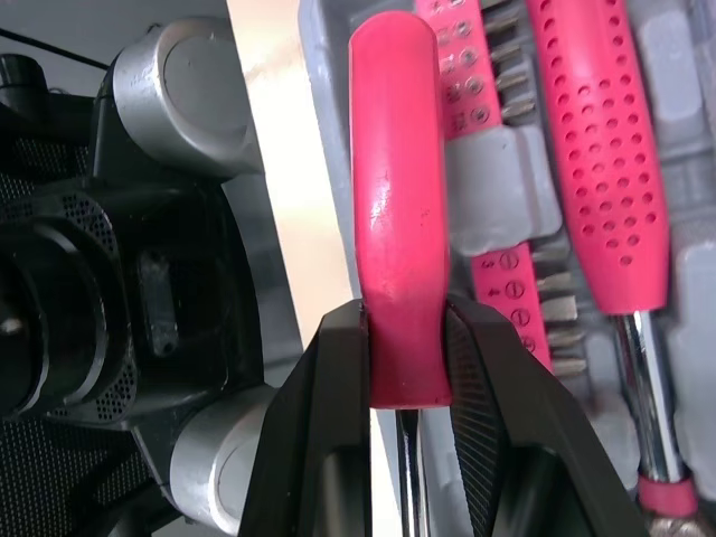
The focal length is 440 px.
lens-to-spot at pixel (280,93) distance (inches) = 6
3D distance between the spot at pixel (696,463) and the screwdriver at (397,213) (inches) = 4
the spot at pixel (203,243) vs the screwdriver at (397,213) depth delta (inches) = 7
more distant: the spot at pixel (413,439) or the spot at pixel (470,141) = spot at pixel (470,141)
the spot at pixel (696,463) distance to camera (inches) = 4
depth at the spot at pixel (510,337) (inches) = 3
